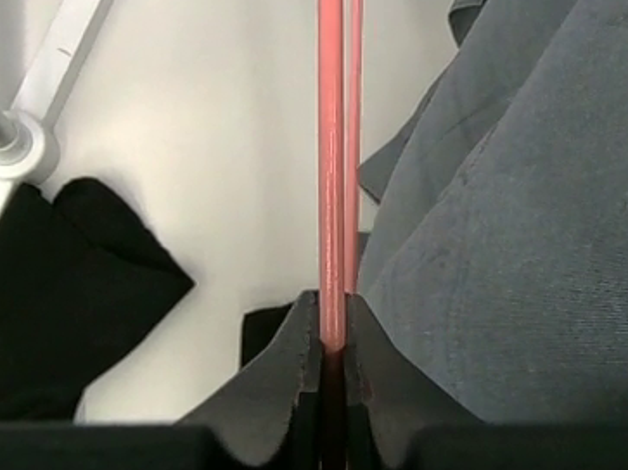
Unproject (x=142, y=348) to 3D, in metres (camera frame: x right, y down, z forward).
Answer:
(-0.125, 0.083, 0.504)

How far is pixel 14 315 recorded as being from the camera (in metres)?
0.482

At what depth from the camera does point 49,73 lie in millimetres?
544

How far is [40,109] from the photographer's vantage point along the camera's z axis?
534mm

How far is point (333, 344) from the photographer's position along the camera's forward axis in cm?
11.0

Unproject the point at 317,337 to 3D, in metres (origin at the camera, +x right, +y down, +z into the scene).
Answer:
(0.001, 0.017, 0.113)

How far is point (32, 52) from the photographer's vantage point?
57.0 cm

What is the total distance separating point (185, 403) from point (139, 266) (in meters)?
0.104

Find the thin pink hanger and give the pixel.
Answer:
(333,57)

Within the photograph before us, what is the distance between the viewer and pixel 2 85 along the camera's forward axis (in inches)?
22.06

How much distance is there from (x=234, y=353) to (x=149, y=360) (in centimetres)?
6.2

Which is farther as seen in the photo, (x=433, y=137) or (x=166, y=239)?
(x=166, y=239)

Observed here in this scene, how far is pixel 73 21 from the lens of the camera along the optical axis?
1.824 ft

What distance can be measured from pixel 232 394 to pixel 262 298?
42.9cm

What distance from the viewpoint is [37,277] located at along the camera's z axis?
49.2 centimetres

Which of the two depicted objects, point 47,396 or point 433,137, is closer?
point 433,137

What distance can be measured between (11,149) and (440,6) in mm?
376

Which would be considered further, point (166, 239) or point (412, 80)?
point (412, 80)
